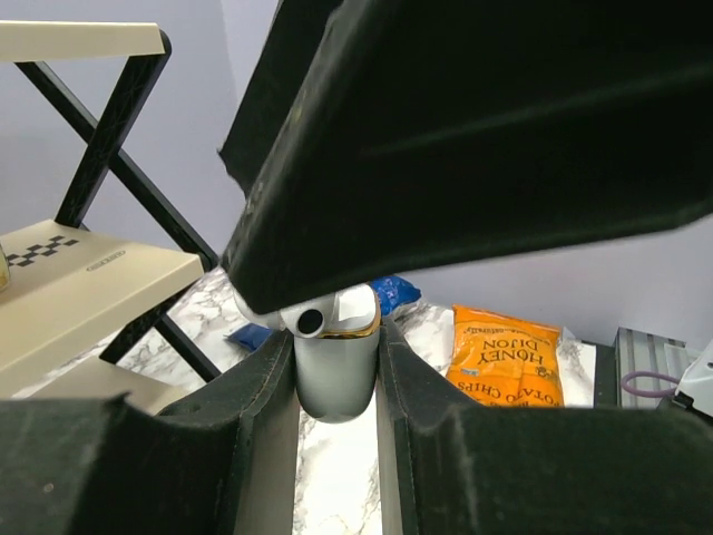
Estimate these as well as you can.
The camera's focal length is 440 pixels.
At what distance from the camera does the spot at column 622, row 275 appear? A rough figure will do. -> Approx. 664 millimeters.
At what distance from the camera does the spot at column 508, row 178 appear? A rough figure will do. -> Approx. 68 millimeters.
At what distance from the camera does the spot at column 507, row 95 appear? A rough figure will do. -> Approx. 60 millimeters.
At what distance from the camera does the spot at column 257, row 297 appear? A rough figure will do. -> Approx. 79 millimeters.
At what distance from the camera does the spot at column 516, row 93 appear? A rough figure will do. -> Approx. 60 millimeters.
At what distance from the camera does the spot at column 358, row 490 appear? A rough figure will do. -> Approx. 464 millimeters.
